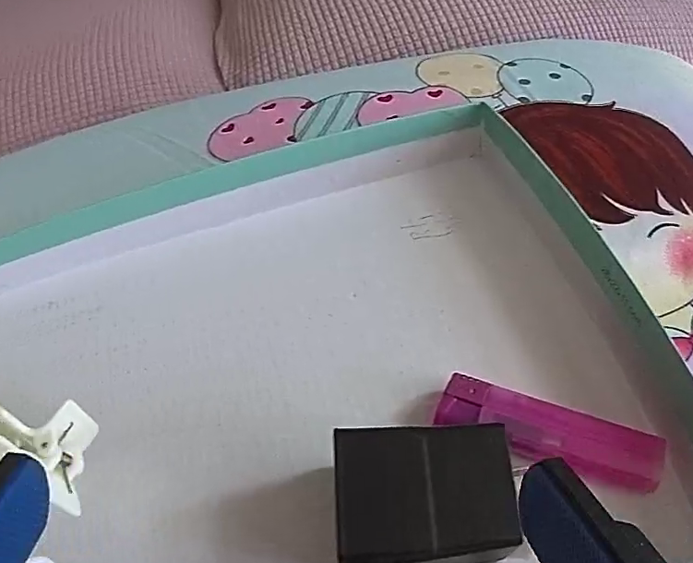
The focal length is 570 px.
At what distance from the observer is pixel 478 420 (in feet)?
0.572

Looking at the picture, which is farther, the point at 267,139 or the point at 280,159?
the point at 267,139

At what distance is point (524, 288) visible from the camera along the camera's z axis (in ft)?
0.715

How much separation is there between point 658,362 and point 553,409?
41 millimetres

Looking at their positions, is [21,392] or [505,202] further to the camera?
[505,202]

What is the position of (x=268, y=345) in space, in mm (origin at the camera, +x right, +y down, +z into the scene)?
(-29, 24, 212)

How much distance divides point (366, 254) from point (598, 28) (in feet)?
1.055

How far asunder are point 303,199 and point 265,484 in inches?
5.19

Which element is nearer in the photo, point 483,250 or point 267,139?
point 483,250

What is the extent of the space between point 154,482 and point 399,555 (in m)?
0.092

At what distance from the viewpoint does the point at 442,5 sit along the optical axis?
1.340 ft

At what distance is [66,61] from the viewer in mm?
424

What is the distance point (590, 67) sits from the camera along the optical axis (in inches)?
12.51

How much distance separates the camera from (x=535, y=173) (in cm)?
22.6

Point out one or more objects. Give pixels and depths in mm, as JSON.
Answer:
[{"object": "magenta lighter", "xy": [551, 440], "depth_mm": 169}, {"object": "black charger", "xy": [422, 500], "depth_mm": 143}, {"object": "teal-rimmed tray", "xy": [620, 279], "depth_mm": 186}]

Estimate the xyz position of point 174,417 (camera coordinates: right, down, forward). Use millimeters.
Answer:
(-62, 50, 195)

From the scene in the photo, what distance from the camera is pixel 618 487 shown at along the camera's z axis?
0.162 m

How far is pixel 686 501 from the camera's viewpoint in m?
0.156
